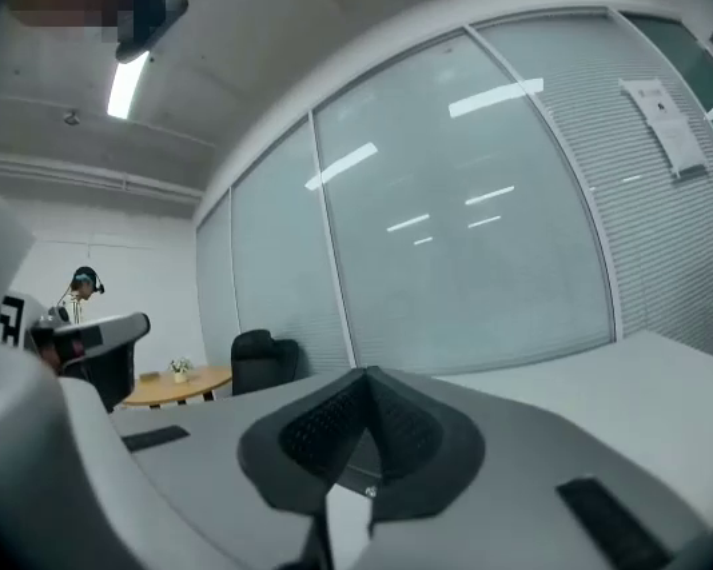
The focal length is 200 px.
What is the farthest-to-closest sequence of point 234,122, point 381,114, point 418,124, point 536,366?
point 234,122, point 381,114, point 418,124, point 536,366

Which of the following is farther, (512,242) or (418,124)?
(418,124)

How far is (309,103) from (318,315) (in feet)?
4.68

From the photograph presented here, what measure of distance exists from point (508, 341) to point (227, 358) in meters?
2.14

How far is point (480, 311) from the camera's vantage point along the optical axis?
660 mm

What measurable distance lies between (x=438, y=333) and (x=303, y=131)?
1431 millimetres

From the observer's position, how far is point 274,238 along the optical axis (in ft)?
4.10

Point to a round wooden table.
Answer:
(182, 389)

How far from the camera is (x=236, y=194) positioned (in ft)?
5.13

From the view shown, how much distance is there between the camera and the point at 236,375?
3.772ft

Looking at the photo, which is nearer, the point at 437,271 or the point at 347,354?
the point at 437,271

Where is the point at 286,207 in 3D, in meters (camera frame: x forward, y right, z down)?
(1.186, -0.446, -0.484)

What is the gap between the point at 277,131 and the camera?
1.26 m

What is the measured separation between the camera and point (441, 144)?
687 millimetres

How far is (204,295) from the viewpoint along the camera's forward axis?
6.541 ft

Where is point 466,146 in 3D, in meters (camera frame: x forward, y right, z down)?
(0.633, 0.438, -0.550)

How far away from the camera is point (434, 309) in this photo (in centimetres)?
75.2

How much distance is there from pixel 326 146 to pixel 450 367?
129.0 cm
